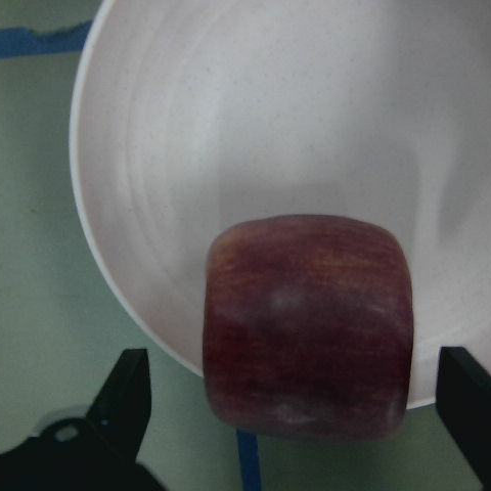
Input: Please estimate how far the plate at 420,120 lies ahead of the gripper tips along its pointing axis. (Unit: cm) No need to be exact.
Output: 4
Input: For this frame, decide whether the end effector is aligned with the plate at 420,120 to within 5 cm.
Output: no
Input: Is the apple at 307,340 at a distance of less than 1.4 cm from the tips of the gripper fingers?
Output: no
